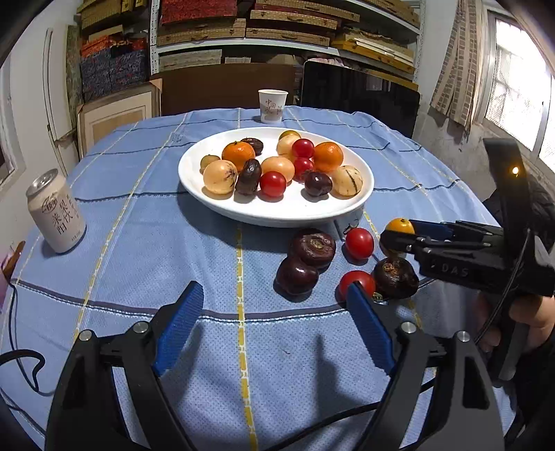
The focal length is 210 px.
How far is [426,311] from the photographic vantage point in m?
0.158

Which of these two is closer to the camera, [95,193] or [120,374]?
[120,374]

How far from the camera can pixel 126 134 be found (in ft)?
1.404

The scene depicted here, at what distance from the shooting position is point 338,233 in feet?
0.742

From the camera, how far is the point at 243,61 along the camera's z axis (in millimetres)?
1020

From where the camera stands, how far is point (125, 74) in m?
0.847

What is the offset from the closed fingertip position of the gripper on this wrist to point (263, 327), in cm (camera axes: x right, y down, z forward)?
(-0.7, 3.9, 1.8)

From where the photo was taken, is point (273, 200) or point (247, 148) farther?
point (247, 148)

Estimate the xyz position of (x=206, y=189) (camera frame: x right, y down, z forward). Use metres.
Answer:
(-0.079, -0.046, 0.239)

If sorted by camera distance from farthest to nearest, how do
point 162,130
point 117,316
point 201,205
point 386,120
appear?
point 386,120, point 162,130, point 201,205, point 117,316

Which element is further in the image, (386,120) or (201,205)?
(386,120)

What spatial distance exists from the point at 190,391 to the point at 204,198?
162mm

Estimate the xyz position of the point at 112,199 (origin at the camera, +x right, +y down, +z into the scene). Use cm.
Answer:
(-23.2, -4.2, 24.0)

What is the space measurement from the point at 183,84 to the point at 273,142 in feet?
3.553

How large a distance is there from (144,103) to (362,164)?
1.285 m

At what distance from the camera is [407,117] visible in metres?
1.282

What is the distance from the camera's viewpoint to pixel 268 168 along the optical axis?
0.254m

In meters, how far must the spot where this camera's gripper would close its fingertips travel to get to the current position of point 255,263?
0.063

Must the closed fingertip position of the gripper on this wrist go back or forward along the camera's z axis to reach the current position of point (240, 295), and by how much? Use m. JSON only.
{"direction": "forward", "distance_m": 0.038}

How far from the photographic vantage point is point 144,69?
879mm

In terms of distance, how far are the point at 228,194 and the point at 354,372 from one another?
0.221 m

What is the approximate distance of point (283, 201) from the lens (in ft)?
0.804

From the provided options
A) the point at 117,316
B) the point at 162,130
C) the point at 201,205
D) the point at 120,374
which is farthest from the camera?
the point at 162,130

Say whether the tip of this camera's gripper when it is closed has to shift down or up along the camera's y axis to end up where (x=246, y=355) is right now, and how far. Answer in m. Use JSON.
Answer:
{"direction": "down", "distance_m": 0.055}

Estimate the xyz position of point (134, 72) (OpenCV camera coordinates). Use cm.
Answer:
(-90.0, -100.4, 86.5)

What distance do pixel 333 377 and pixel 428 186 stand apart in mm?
389

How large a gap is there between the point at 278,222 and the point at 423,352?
0.480 ft
